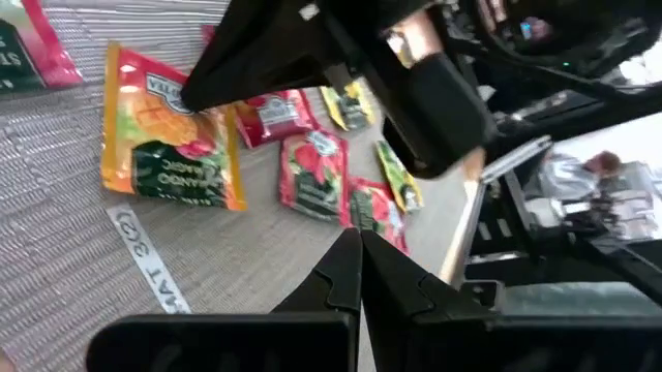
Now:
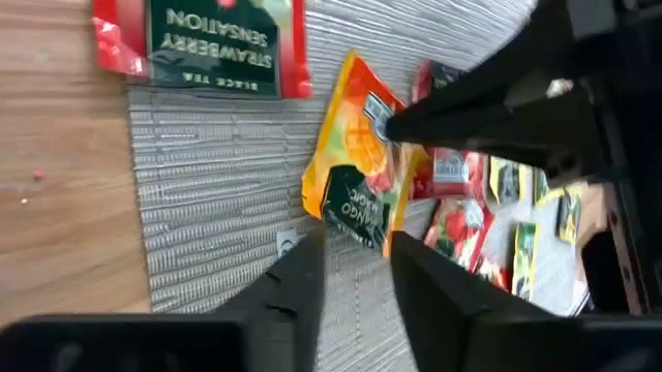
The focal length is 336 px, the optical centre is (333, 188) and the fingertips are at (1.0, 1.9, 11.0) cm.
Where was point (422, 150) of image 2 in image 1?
[240, 103]
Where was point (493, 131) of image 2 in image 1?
[261, 61]
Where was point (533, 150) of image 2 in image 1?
[294, 65]
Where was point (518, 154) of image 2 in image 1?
[303, 78]
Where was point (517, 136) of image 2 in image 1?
[278, 58]
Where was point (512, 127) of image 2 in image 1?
[270, 52]
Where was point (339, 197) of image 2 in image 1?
[152, 170]
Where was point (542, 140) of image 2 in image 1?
[291, 52]
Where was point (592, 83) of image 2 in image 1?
out of view
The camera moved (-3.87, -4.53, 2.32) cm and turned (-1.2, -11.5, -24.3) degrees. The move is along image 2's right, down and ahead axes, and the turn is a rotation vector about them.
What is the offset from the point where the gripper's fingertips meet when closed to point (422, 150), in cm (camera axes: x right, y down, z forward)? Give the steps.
In image 1: (240, 103)
Lens distortion: small
Without the rotation = (240, 103) rotated by (1.2, 11.5, 24.3) degrees = (351, 81)
Parallax in x = 351 - 422 = -71 px
Pixels from centre = 351 - 333 = 18 px
Depth = (focal length * move right - pixels from centre * move ahead) / parallax = (336 * (-3.87) - 18 * 2.32) / (-71) = (-1300.32 - 41.76) / (-71) = -1342.08 / (-71) = 18.9 cm
Right of the camera = (x - centre x) * depth / focal length = (422 - 333) * 18.9 / 336 = 5.0 cm
Down from the camera = (y - centre y) * depth / focal length = (150 - 188) * 18.9 / 336 = -2.1 cm
Offset = (right, down, depth) - fingertips = (5.0, -2.1, 18.9) - (1.0, 1.9, 11.0) = (4.0, -4.0, 7.9) cm
Would the fingertips close on that exact spot? no
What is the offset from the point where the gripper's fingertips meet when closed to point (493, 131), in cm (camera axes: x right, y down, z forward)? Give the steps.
In image 1: (261, 61)
Lens distortion: small
Without the rotation = (261, 61) rotated by (1.2, 11.5, 24.3) degrees = (387, 50)
Parallax in x = 387 - 493 = -106 px
Pixels from centre = 387 - 333 = 54 px
Depth = (focal length * move right - pixels from centre * move ahead) / parallax = (336 * (-3.87) - 54 * 2.32) / (-106) = (-1300.32 - 125.28) / (-106) = -1425.6 / (-106) = 13.4 cm
Right of the camera = (x - centre x) * depth / focal length = (493 - 333) * 13.4 / 336 = 6.4 cm
Down from the camera = (y - centre y) * depth / focal length = (131 - 188) * 13.4 / 336 = -2.3 cm
Offset = (right, down, depth) - fingertips = (6.4, -2.3, 13.4) - (1.0, 1.9, 11.0) = (5.4, -4.2, 2.4) cm
Would the fingertips close on that exact spot? no
